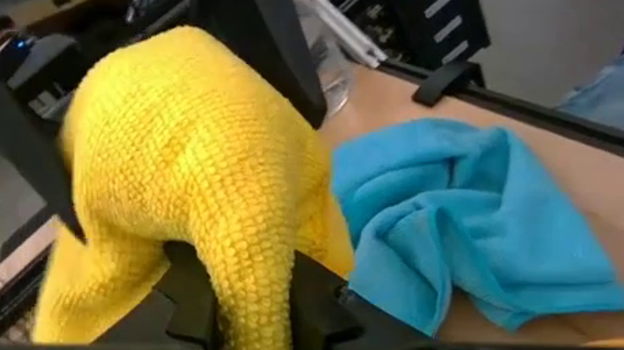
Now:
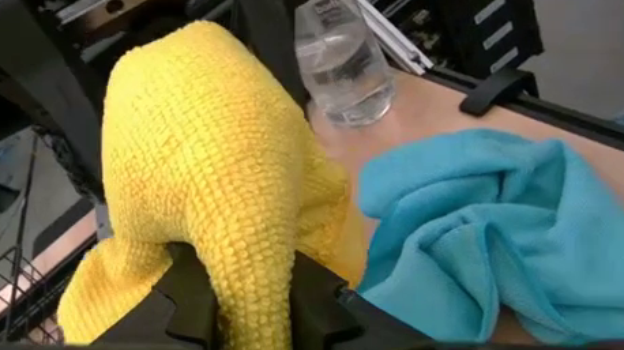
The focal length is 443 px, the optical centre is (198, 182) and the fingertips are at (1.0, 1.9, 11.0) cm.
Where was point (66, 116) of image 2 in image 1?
out of view
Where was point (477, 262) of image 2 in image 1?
[431, 246]
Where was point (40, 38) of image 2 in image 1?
out of view
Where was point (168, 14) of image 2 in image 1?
[110, 17]
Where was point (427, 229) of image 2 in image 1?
[382, 217]
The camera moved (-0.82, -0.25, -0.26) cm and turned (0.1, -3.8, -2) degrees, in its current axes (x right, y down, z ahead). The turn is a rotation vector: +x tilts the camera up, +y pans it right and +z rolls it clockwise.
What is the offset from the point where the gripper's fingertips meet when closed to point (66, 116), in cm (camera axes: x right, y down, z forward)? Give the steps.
Match in image 1: out of view, so can't triangulate
Depth by eye ≈ 13.3 cm
Right of the camera = (x − centre x) × depth ÷ focal length = (66 − 198) × 13.3 ÷ 443 = -4.0 cm
Down from the camera = (y − centre y) × depth ÷ focal length = (116 − 182) × 13.3 ÷ 443 = -2.0 cm
From the fingertips = (right, down, depth) − fingertips = (-4.0, -2.0, 13.3) − (1.0, 1.9, 11.0) = (-5.0, -3.9, 2.3) cm
Would the fingertips close on that exact spot? no
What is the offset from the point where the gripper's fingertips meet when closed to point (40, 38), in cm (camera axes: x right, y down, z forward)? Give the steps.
Match in image 1: out of view, so can't triangulate
Depth by eye ≈ 13.4 cm
Right of the camera = (x − centre x) × depth ÷ focal length = (40 − 198) × 13.4 ÷ 443 = -4.8 cm
Down from the camera = (y − centre y) × depth ÷ focal length = (38 − 182) × 13.4 ÷ 443 = -4.4 cm
From the fingertips = (right, down, depth) − fingertips = (-4.8, -4.4, 13.4) − (1.0, 1.9, 11.0) = (-5.8, -6.3, 2.4) cm
Would the fingertips close on that exact spot? no
